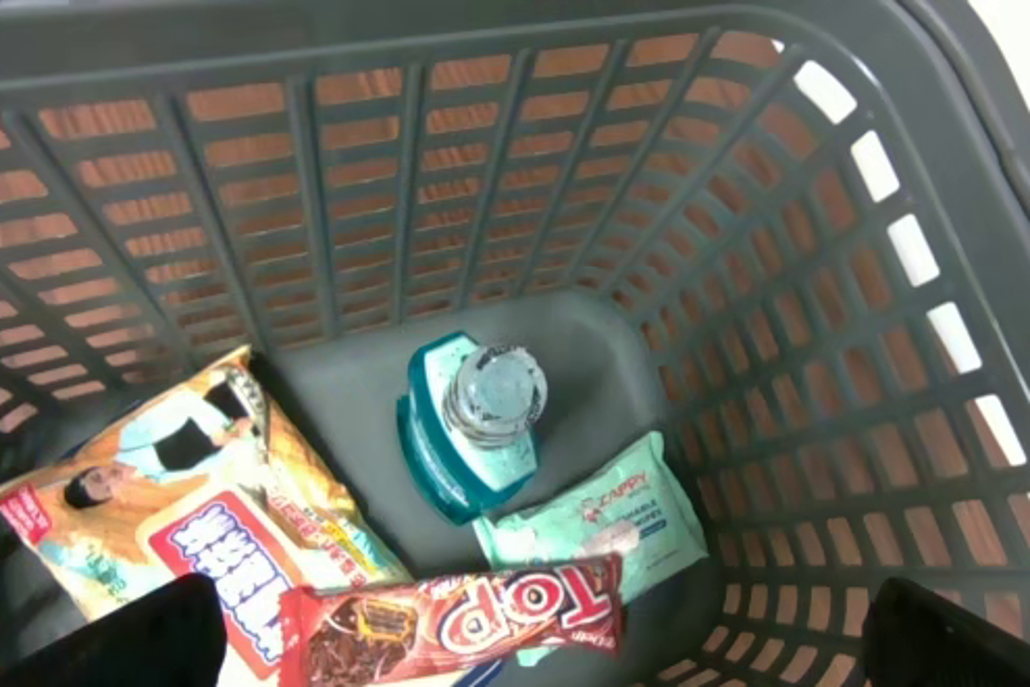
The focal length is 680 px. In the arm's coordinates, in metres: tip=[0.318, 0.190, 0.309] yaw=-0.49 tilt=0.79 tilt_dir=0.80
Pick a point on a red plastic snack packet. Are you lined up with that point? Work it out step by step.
Red plastic snack packet: pixel (425, 627)
Going straight down, the gripper lands at: (394, 588)
Offset right in the image ≈ 0.015 m
Offset up in the image ≈ -0.018 m
Image right, in the arm's axes = (cos(yaw), sin(yaw)) = (cos(-0.49), sin(-0.49)) = (0.882, -0.471)
Image up, in the arm's axes = (-sin(yaw), cos(yaw)) = (0.471, 0.882)
Move = offset right × image right + offset up × image up = 0.015 × (0.882, -0.471) + (-0.018) × (0.471, 0.882) = (0.005, -0.023) m
Goal = tip + move = (0.318, 0.190) + (0.005, -0.023) = (0.323, 0.167) m
Distance to move = √(0.005² + (-0.023)²) = 0.024 m
Lined up (within 0.02 m)? 0.024 ≥ 0.02, so no
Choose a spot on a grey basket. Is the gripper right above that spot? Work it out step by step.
Grey basket: pixel (731, 198)
Going straight down, the gripper lands at: (394, 588)
Offset right in the image ≈ 0.134 m
Offset up in the image ≈ 0.177 m
Image right, in the arm's axes = (cos(yaw), sin(yaw)) = (cos(-0.49), sin(-0.49)) = (0.882, -0.471)
Image up, in the arm's axes = (-sin(yaw), cos(yaw)) = (0.471, 0.882)
Move = offset right × image right + offset up × image up = 0.134 × (0.882, -0.471) + 0.177 × (0.471, 0.882) = (0.202, 0.093) m
Goal = tip + move = (0.318, 0.190) + (0.202, 0.093) = (0.520, 0.283) m
Distance to move = √(0.202² + 0.093²) = 0.222 m
Lined up (within 0.02 m)? 0.222 ≥ 0.02, so no
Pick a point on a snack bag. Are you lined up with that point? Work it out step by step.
Snack bag: pixel (625, 513)
Going straight down, the gripper lands at: (394, 588)
Offset right in the image ≈ 0.125 m
Offset up in the image ≈ 0.042 m
Image right, in the arm's axes = (cos(yaw), sin(yaw)) = (cos(-0.49), sin(-0.49)) = (0.882, -0.471)
Image up, in the arm's axes = (-sin(yaw), cos(yaw)) = (0.471, 0.882)
Move = offset right × image right + offset up × image up = 0.125 × (0.882, -0.471) + 0.042 × (0.471, 0.882) = (0.130, -0.022) m
Goal = tip + move = (0.318, 0.190) + (0.130, -0.022) = (0.448, 0.168) m
Distance to move = √(0.130² + (-0.022)²) = 0.132 m
Lined up (within 0.02 m)? 0.132 ≥ 0.02, so no
